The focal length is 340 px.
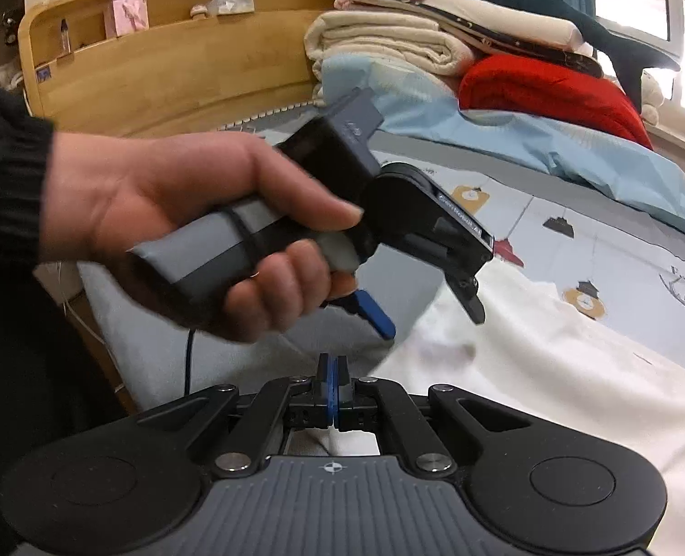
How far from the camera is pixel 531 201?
0.558 metres

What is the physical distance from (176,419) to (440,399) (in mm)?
69

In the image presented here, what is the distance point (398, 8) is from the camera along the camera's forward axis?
2.747 feet

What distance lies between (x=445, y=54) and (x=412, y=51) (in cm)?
10.3

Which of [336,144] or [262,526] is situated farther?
[336,144]

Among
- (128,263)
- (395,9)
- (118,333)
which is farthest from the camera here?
(395,9)

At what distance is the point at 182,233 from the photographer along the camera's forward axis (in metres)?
0.137

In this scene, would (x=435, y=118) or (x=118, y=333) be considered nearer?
(x=118, y=333)

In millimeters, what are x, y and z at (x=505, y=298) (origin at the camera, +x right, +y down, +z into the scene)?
(161, 20, 311)

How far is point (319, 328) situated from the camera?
0.341 m

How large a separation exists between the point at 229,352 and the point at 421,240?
219mm

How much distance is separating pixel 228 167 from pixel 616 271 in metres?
0.519

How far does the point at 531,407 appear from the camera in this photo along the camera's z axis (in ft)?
0.765

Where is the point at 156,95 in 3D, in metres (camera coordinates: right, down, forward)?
(-0.552, -0.551, 0.807)

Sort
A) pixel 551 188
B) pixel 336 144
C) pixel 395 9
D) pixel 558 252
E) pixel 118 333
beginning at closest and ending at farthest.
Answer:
pixel 336 144
pixel 118 333
pixel 558 252
pixel 551 188
pixel 395 9

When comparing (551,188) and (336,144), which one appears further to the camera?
(551,188)

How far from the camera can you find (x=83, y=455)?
0.047 metres

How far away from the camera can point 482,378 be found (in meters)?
0.259

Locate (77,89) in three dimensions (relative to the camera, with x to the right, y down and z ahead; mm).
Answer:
(-724, -527, 613)

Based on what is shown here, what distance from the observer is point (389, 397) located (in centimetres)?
8.9

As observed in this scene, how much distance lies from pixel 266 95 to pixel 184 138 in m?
1.143

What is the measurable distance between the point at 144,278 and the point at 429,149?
0.779m

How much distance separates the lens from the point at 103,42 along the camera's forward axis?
605 mm
